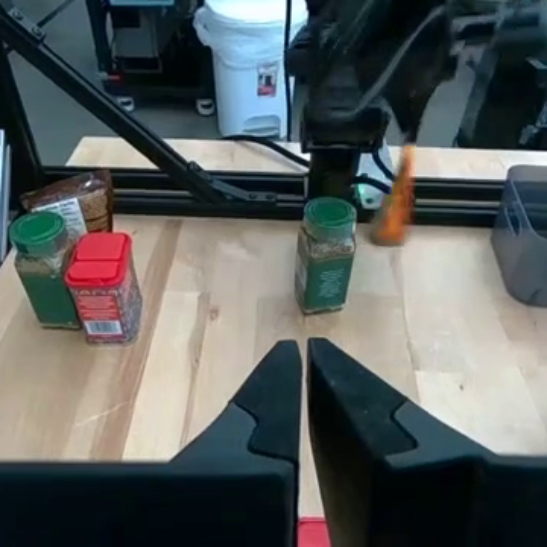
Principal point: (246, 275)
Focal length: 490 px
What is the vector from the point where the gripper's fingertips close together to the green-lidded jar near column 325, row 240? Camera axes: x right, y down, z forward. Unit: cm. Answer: 5.4, -4.8, 30.6
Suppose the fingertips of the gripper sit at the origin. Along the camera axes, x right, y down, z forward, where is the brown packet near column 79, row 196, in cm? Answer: -16.1, -8.9, 32.7
